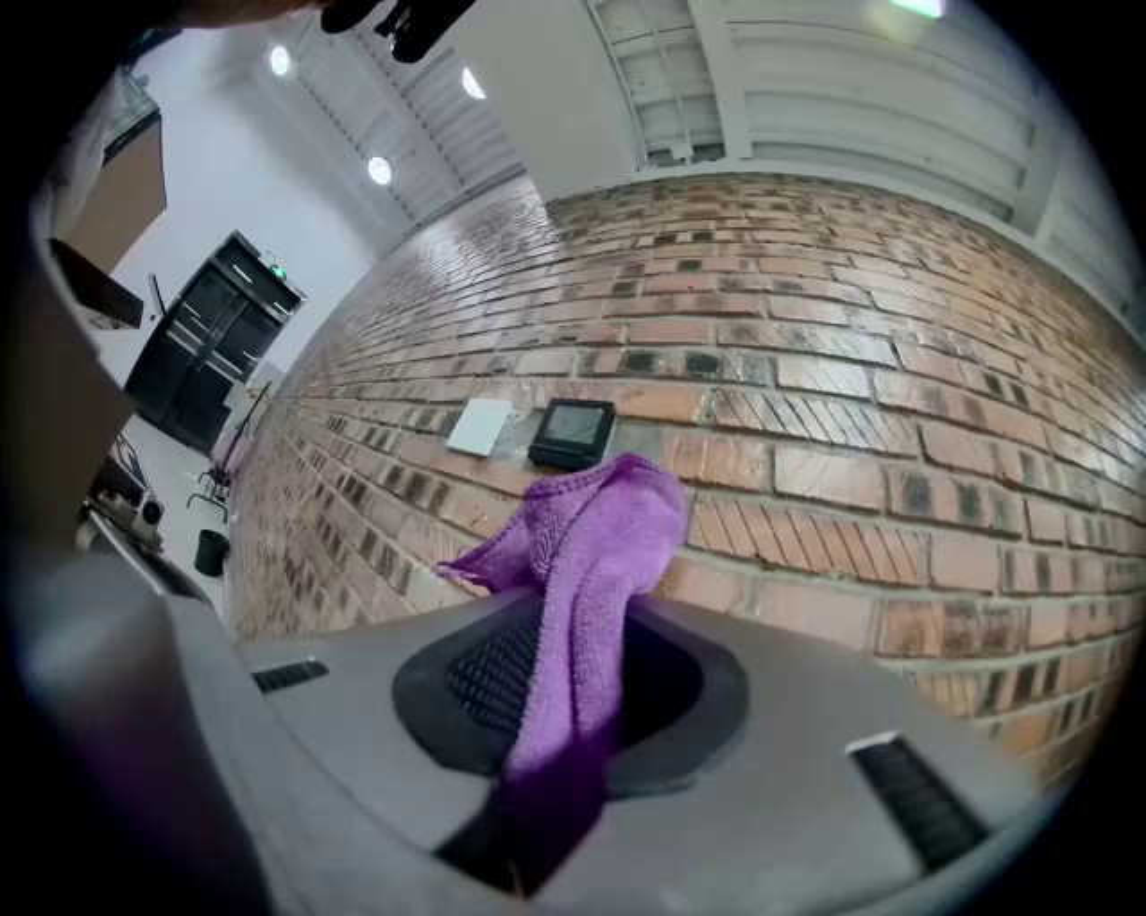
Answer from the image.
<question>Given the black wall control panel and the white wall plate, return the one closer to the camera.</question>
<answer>The black wall control panel.</answer>
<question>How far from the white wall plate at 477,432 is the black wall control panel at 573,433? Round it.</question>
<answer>6 in.</answer>
